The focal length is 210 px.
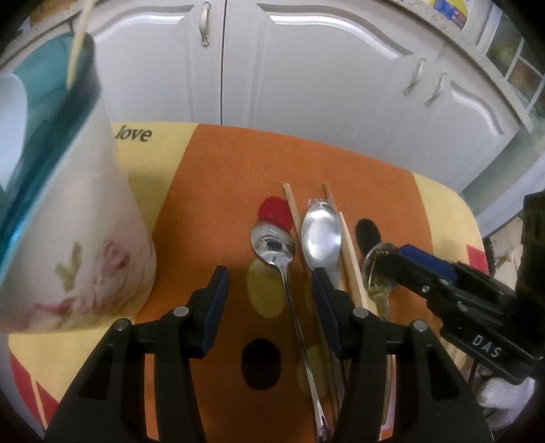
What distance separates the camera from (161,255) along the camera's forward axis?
133mm

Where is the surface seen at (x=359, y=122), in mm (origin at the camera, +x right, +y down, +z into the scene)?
(223, -250, 443)

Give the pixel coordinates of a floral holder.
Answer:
(68, 211)

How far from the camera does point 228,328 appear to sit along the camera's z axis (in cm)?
11.8

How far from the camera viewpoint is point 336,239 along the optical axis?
0.144 m

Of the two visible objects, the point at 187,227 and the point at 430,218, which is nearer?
the point at 187,227

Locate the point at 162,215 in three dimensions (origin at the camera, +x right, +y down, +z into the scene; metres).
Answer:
(-0.083, -0.006, 0.147)

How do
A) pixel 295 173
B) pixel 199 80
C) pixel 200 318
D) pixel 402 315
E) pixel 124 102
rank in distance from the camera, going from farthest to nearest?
pixel 124 102
pixel 199 80
pixel 295 173
pixel 402 315
pixel 200 318

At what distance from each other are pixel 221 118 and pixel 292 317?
0.516m

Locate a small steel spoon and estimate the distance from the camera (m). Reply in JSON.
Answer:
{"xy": [273, 243], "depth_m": 0.148}

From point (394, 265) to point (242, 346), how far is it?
0.115 metres

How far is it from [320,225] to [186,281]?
0.097m

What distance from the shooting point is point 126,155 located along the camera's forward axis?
17.0cm

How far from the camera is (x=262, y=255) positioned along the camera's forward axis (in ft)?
0.465

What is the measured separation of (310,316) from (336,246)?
0.172 ft

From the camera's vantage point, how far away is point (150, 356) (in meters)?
0.100

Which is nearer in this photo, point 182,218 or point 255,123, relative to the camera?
point 182,218

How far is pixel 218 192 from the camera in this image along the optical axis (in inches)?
6.45

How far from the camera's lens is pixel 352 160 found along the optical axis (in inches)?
8.10

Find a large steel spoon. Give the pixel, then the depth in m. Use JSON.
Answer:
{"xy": [321, 235], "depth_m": 0.138}
